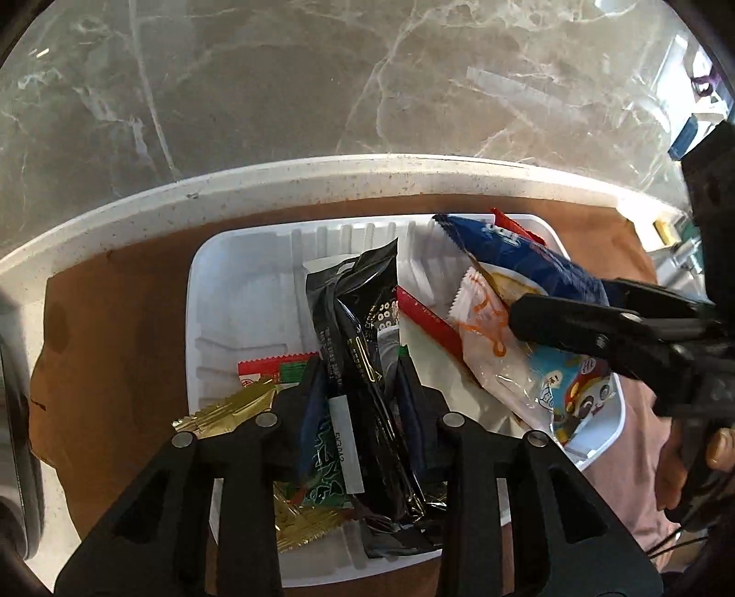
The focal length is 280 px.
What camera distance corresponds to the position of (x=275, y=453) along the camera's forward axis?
6.7cm

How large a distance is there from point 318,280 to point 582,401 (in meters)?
0.167

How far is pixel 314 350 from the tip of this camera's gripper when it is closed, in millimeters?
37

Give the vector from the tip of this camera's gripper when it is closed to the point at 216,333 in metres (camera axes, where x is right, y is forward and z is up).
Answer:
(-0.077, 0.009, 0.014)

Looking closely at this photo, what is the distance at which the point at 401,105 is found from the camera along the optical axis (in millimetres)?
137

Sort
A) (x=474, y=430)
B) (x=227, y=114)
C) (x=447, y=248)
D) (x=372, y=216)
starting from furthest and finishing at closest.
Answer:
1. (x=447, y=248)
2. (x=372, y=216)
3. (x=227, y=114)
4. (x=474, y=430)

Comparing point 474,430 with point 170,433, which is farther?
point 170,433

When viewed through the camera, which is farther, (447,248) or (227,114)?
(447,248)

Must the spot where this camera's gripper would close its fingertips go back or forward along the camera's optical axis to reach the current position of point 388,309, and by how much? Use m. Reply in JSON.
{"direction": "back", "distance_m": 0.020}

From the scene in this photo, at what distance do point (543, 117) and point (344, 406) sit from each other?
23.7 centimetres

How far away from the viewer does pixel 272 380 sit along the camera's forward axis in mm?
117

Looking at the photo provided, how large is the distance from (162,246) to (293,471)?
0.158 meters

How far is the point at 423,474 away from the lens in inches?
2.59

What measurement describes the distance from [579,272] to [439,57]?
134 millimetres

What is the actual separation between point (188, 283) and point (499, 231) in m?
0.170

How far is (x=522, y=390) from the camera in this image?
119 millimetres

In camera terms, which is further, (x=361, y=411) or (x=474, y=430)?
(x=361, y=411)

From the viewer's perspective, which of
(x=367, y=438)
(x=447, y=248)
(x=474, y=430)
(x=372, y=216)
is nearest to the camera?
(x=474, y=430)

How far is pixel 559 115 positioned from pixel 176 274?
30.1 cm

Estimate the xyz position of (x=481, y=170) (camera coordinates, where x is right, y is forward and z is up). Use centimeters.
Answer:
(9.3, 18.5, 9.3)

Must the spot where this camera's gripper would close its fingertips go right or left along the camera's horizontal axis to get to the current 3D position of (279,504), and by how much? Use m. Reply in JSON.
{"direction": "left", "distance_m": 0.034}

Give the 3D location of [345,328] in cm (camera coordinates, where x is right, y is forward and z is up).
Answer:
(-0.5, 10.6, -1.3)

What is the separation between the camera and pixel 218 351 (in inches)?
5.41

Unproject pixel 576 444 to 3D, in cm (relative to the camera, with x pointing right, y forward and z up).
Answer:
(14.1, 12.4, -9.7)

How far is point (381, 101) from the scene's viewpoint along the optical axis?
0.434ft

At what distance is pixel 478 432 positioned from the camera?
71mm

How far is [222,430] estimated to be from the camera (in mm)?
98
